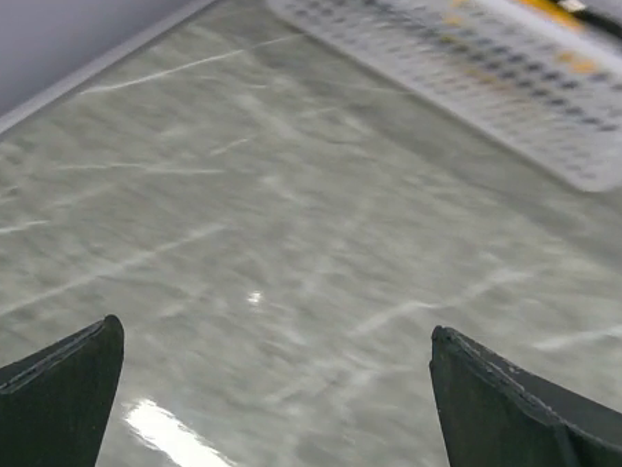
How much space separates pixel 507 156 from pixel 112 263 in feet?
0.863

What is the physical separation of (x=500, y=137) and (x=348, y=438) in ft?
0.747

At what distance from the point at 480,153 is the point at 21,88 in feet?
1.022

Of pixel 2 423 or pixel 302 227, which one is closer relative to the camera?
pixel 2 423

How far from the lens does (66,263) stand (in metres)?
0.270

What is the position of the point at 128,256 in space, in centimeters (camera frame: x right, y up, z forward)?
(-9.5, -1.2, 27.9)

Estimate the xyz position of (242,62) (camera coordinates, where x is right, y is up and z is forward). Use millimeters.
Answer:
(-48, 118, 382)

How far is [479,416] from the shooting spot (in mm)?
108

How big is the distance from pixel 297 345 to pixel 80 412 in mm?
157

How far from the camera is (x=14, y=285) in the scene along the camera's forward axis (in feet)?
0.849

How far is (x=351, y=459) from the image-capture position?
238 millimetres

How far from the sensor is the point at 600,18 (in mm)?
456

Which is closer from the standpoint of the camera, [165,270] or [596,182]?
[165,270]

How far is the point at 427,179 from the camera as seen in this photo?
1.137ft

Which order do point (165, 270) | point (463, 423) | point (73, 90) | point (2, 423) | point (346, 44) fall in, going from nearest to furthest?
1. point (2, 423)
2. point (463, 423)
3. point (165, 270)
4. point (73, 90)
5. point (346, 44)

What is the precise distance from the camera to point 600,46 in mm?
269

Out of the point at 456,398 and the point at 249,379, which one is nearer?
the point at 456,398

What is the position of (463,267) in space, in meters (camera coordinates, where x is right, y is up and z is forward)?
(0.087, -0.020, 0.311)

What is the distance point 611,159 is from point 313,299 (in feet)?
0.649

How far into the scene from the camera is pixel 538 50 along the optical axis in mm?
290

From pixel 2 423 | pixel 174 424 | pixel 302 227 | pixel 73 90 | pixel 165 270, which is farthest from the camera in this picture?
pixel 73 90

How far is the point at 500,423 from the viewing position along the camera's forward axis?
0.319 ft

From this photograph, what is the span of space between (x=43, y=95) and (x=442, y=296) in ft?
0.899
